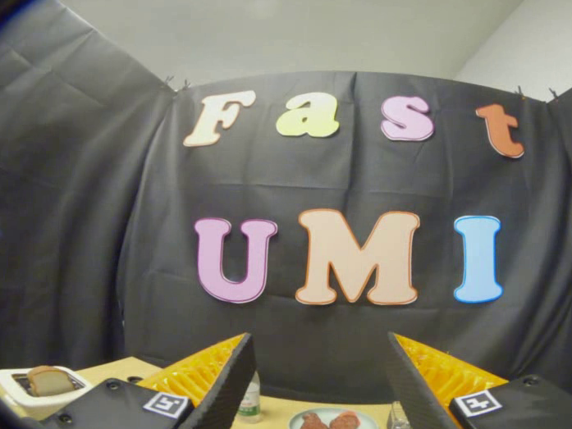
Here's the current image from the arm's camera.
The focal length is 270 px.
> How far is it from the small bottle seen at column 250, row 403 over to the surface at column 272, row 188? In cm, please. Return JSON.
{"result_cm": 67.9}
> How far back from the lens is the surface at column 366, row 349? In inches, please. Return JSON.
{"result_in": 25.2}
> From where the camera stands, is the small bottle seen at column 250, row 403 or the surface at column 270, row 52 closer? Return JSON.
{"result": "small bottle seen at column 250, row 403"}
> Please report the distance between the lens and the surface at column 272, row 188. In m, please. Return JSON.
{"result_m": 0.824}
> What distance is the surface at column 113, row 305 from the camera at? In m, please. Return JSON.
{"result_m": 0.821}
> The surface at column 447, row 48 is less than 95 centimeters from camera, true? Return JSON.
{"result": false}
